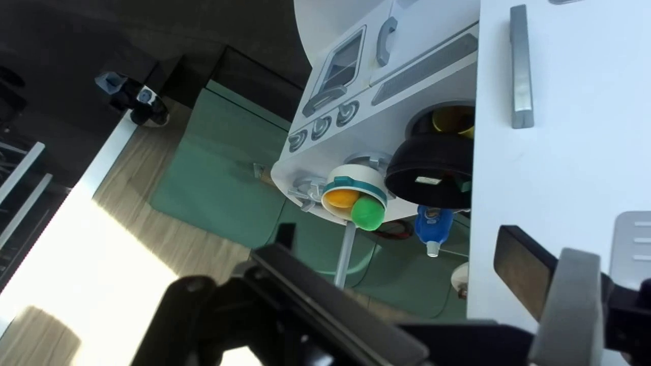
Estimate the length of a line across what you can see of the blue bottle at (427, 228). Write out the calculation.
True size ≈ 7.1 cm
Endpoints: (414, 225), (448, 235)
Size in pixels = √((448 - 414)² + (235 - 225)²) = 35 px
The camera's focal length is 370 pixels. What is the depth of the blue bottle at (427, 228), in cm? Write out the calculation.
Depth = focal length × true size / size in pixels = 370 × 7.1 / 35 = 75.1 cm
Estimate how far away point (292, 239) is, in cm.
13.9
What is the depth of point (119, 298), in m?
1.999
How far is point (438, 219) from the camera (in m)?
0.727
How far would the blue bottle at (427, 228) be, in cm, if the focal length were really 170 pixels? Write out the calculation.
Depth = focal length × true size / size in pixels = 170 × 7.1 / 35 = 34.5 cm
